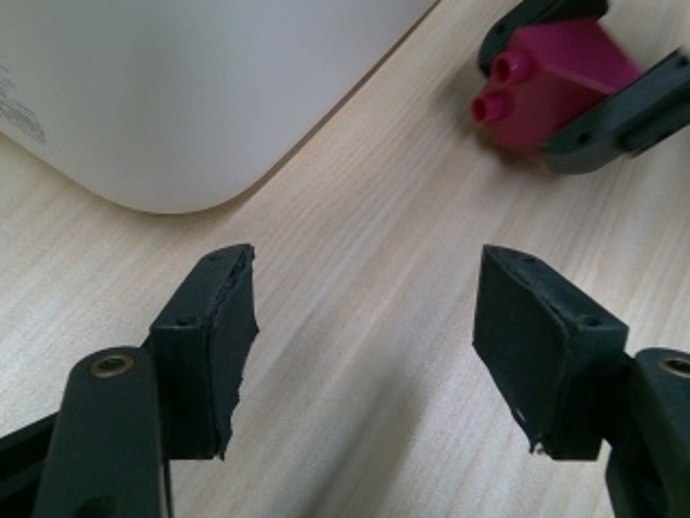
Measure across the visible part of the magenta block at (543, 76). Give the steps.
Real size ≈ 3.0 cm
Opposite edges: (513, 36), (574, 117)
Size in the image = √((574 − 513)² + (117 − 36)²) = 101 px
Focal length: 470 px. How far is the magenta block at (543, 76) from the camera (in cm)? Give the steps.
Distance from the camera = focal length × real size / size in the image = 470 × 3.0 / 101 = 14.0 cm
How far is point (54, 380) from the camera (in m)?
0.112
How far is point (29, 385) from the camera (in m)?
0.111
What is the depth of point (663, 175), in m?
0.173
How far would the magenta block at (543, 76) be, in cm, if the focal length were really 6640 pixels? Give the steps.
Distance from the camera = focal length × real size / size in the image = 6640 × 3.0 / 101 = 197.2 cm
